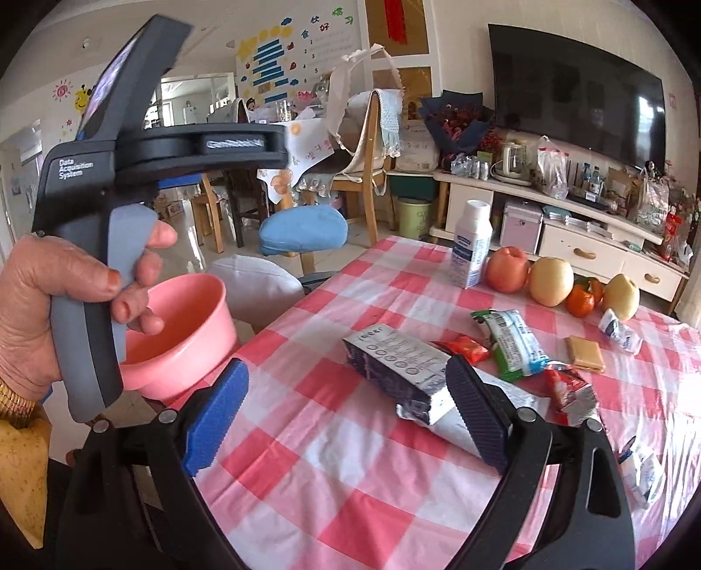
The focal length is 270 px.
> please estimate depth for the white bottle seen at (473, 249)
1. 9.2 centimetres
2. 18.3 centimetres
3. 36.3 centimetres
3.
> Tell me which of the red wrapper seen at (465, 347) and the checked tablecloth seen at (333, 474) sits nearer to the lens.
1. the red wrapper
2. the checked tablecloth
2.
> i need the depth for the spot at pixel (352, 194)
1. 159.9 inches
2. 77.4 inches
2.
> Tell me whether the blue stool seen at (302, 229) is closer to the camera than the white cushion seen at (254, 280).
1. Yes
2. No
2.
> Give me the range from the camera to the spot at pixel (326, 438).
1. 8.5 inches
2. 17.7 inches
1.
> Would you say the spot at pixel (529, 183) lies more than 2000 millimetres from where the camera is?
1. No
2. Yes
1.
